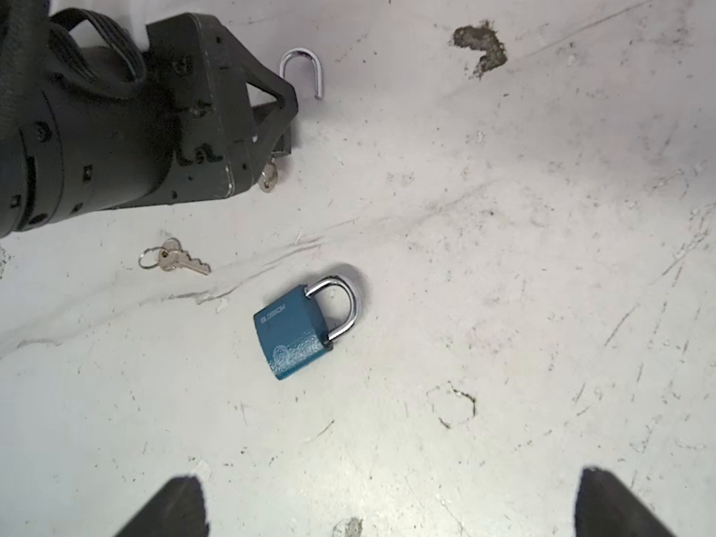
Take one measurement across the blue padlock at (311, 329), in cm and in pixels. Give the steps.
True size ≈ 3.6 cm
Opposite edges: (289, 292), (325, 351)
Apparent size = √((325 - 289)² + (351 - 292)²) = 69 px
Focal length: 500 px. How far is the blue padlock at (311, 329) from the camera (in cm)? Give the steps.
Distance from the camera = focal length · true size / apparent size = 500 · 3.6 / 69 = 26.1 cm
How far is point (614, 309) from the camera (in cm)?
22.0
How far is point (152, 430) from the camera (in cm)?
31.7
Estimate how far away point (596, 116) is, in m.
0.231
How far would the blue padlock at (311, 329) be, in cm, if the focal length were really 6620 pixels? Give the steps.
Distance from the camera = focal length · true size / apparent size = 6620 · 3.6 / 69 = 345.4 cm
